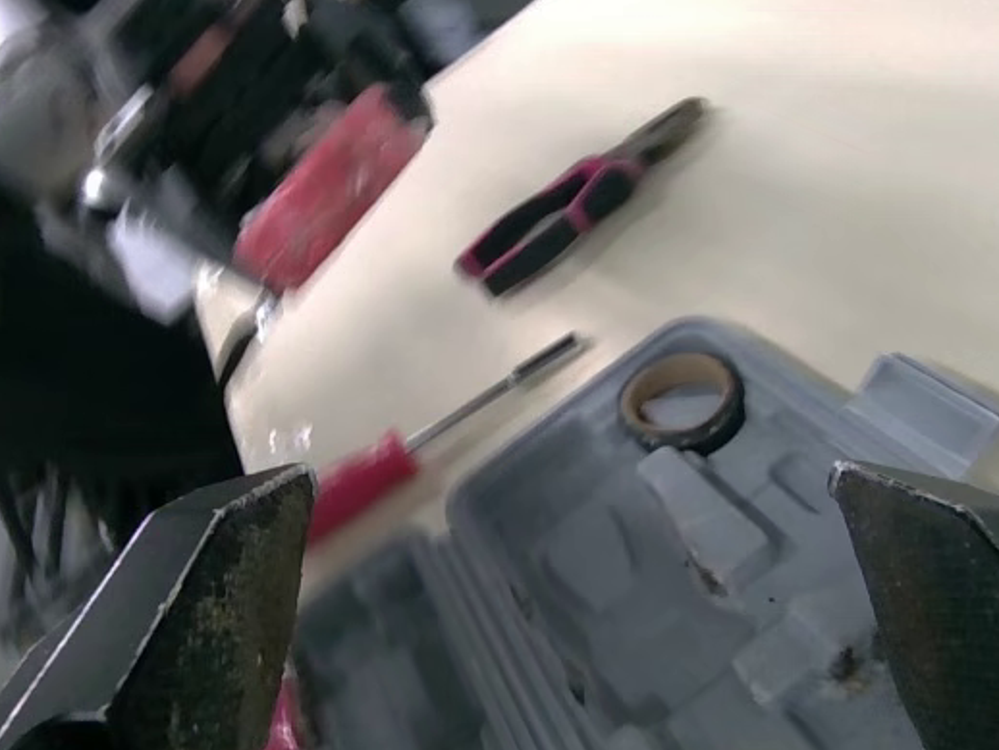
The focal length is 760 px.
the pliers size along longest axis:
15.0 centimeters
